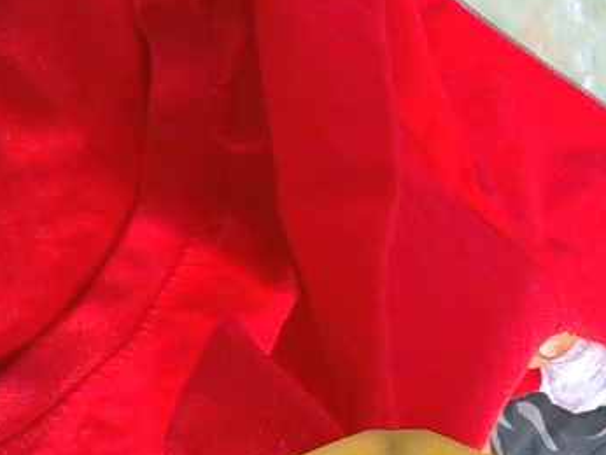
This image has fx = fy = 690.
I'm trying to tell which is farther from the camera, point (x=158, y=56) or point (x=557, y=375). point (x=557, y=375)
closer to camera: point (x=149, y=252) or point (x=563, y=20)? point (x=149, y=252)
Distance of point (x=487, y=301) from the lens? 19.1 centimeters
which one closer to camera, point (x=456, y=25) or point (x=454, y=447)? point (x=454, y=447)
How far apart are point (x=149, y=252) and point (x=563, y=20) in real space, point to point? 22.9 centimeters
